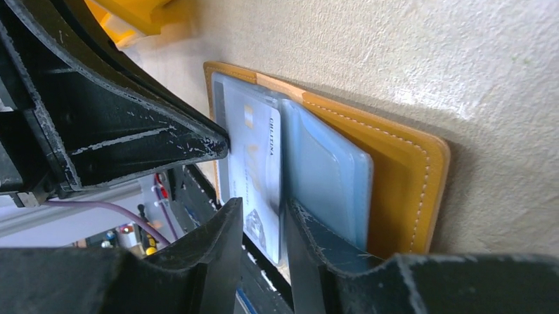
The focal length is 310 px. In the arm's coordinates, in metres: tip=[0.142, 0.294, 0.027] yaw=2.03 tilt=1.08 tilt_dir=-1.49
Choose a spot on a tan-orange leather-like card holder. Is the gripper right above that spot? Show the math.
Tan-orange leather-like card holder: at (408, 152)
Going straight down, the gripper lands at: (271, 203)
Error right in the image ≈ 0.059 m
Error up in the image ≈ 0.052 m
Image right, in the arm's axes = (cos(yaw), sin(yaw)) = (cos(2.03), sin(2.03)) = (-0.443, 0.896)
Image up, in the arm's axes = (-sin(yaw), cos(yaw)) = (-0.896, -0.443)
Move = error right * image right + error up * image up = 0.059 * (-0.443, 0.896) + 0.052 * (-0.896, -0.443) = (-0.073, 0.030) m
Target = tip + move = (0.142, 0.294) + (-0.073, 0.030) = (0.069, 0.324) m
Distance to move = sqrt((-0.073)^2 + 0.030^2) = 0.079 m
Lined up (within 0.02 m)? 0.079 >= 0.02, so no
